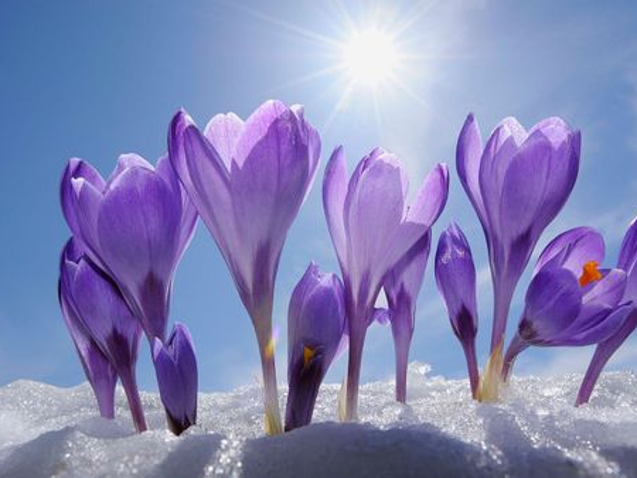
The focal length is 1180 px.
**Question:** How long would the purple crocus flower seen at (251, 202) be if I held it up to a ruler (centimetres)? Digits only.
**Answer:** 9.7

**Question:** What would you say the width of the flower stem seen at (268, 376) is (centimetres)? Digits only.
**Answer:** 0.4

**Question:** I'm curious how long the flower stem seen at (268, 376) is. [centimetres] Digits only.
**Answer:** 3.9

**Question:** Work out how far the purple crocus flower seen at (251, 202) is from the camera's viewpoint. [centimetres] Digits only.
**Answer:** 35.9

